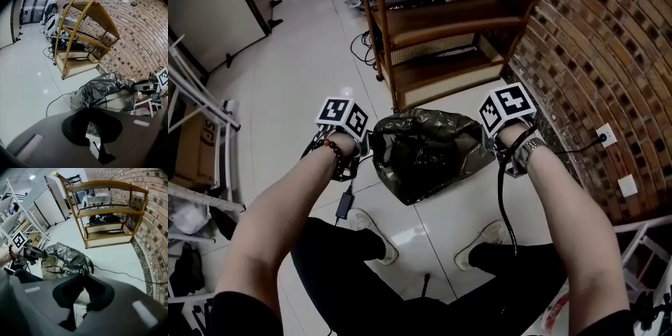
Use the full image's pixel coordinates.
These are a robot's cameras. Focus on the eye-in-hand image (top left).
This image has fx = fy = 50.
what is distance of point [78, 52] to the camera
691 mm
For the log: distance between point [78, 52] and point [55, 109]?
794 mm
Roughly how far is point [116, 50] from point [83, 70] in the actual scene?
615 mm
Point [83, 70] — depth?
701 mm
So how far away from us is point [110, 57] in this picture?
697 mm
